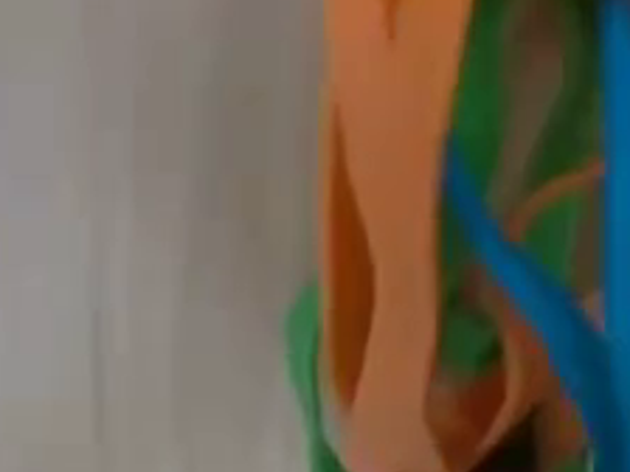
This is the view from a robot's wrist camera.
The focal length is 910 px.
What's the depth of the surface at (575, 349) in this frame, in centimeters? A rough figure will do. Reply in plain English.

From where the picture was taken, the surface at (575, 349) is about 8 centimeters away.

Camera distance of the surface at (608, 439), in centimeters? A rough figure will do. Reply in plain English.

Looking through the camera, the surface at (608, 439) is about 8 centimeters away.

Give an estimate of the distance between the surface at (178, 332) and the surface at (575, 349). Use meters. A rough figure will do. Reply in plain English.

From the surface at (178, 332) to the surface at (575, 349) it is 0.05 meters.

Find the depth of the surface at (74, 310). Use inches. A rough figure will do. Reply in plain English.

The camera is separated from the surface at (74, 310) by 5 inches.

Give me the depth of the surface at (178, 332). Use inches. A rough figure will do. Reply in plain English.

The surface at (178, 332) sits 4 inches from the camera.

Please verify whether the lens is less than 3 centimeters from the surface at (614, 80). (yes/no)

no

